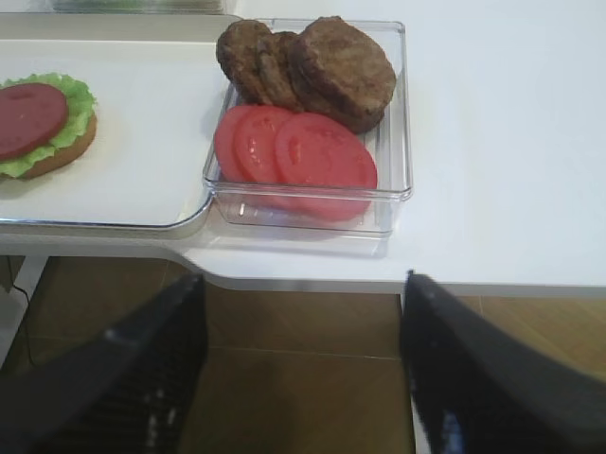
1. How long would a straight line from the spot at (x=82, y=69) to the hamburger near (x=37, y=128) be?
approx 11.6 centimeters
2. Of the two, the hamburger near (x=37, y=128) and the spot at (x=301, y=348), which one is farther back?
The farther one is the spot at (x=301, y=348).
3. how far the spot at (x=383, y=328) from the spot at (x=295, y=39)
approx 91.3 centimeters
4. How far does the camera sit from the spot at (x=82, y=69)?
It's roughly 43.6 centimeters from the lens.
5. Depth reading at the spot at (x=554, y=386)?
Looks like 6.7 centimeters.
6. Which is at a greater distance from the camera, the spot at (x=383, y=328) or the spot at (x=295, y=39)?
Looks like the spot at (x=383, y=328).
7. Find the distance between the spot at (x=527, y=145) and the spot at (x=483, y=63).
Around 10.7 centimeters.
